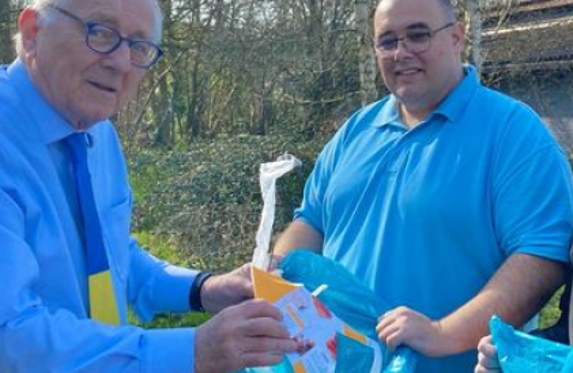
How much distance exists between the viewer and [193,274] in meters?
2.33

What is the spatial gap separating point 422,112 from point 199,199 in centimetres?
628

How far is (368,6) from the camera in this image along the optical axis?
32.6 feet

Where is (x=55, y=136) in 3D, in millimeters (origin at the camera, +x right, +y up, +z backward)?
(-518, 113, -1797)

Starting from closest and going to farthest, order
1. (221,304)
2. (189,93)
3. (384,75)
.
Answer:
(221,304) < (384,75) < (189,93)

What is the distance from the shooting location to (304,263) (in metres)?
2.10

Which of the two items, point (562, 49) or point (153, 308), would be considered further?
point (562, 49)

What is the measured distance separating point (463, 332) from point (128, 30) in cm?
113

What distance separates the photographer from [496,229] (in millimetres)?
2201

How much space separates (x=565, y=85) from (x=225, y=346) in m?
17.2

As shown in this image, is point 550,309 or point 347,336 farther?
point 550,309

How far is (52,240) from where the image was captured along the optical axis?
172cm

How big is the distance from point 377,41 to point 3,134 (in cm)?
130

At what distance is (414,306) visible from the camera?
2252 millimetres

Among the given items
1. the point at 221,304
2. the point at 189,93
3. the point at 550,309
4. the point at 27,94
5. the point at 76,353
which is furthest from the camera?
the point at 189,93

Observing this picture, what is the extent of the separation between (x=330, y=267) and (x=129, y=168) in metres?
8.70

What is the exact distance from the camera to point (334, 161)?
2.72 m

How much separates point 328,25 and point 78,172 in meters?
10.9

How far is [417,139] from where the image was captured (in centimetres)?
243

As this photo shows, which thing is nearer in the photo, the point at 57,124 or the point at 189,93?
the point at 57,124

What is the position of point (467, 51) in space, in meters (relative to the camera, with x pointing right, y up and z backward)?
(2.67, 2.00, -11.01)

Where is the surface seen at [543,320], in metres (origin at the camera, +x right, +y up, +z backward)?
(2.01, -1.05, -5.81)

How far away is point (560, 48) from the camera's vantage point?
16345mm
